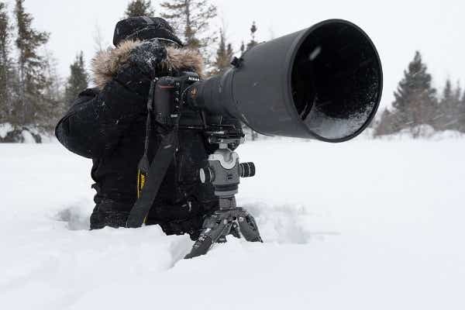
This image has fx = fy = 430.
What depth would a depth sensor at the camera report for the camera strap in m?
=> 1.4 metres
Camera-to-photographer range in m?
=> 1.6 metres
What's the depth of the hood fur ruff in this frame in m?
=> 1.4 metres
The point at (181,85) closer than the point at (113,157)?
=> Yes
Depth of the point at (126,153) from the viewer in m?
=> 1.6 metres
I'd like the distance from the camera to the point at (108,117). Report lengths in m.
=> 1.4 metres
